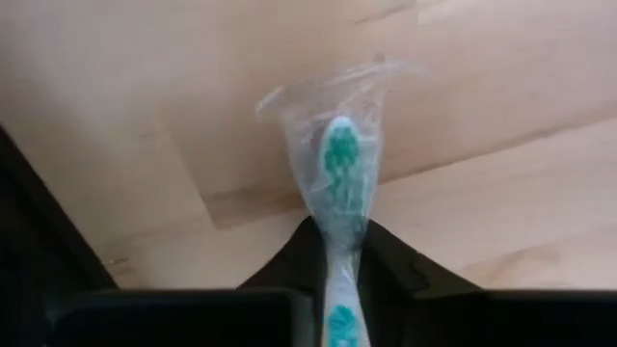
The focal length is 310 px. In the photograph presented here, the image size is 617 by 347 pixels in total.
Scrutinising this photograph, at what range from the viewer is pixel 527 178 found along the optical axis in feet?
0.363

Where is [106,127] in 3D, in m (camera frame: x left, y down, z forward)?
(0.060, -0.014, 0.091)

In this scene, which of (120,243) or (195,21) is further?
(120,243)

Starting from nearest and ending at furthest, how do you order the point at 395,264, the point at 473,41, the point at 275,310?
the point at 275,310
the point at 395,264
the point at 473,41

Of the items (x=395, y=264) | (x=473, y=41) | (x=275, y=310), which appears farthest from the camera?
(x=473, y=41)

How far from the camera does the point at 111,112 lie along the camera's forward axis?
8.9cm

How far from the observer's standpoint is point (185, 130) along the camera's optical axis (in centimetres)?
9.3

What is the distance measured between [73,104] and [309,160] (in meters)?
0.069

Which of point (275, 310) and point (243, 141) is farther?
point (243, 141)

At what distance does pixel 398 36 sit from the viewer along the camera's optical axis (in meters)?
0.087

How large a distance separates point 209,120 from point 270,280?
0.053 m

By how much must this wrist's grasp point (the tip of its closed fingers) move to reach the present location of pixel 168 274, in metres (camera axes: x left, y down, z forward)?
(0.063, 0.017, 0.005)

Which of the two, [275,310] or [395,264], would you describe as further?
[395,264]

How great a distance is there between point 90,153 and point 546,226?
163 mm

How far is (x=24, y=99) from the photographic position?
0.086 metres

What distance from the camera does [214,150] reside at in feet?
0.317

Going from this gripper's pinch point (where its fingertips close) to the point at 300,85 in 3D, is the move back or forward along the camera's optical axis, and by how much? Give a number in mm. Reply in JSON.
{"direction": "back", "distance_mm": 19}

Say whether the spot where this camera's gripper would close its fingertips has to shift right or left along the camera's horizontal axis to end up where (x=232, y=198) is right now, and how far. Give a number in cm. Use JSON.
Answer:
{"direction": "left", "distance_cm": 3.6}

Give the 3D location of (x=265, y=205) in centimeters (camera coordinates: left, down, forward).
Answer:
(1.5, 1.0, 10.6)

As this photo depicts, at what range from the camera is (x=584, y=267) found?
13.2 centimetres

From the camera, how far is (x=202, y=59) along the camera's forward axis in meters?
0.085

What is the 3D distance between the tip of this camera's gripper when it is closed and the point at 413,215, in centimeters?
2.8

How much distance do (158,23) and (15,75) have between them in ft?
0.136

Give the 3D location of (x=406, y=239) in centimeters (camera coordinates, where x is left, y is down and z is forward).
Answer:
(-3.6, 2.4, 11.7)

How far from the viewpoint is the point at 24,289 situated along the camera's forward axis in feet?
0.312

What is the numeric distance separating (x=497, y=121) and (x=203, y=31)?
0.093 meters

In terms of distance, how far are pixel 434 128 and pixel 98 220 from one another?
0.114 m
